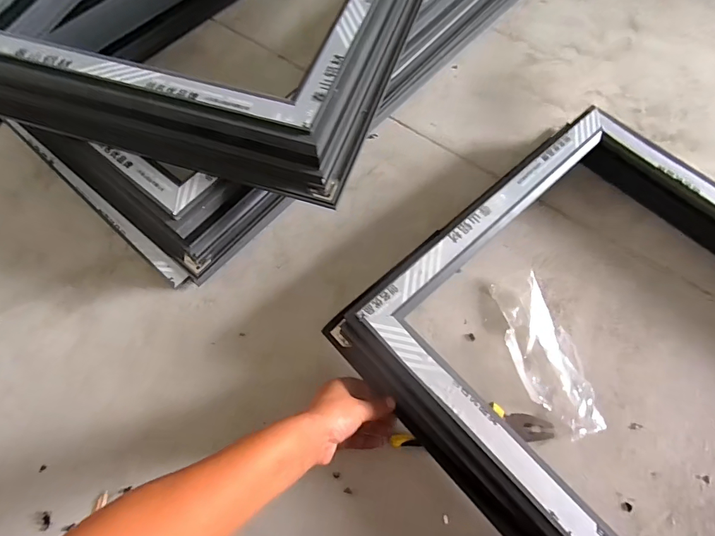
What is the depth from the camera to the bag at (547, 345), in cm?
52.2
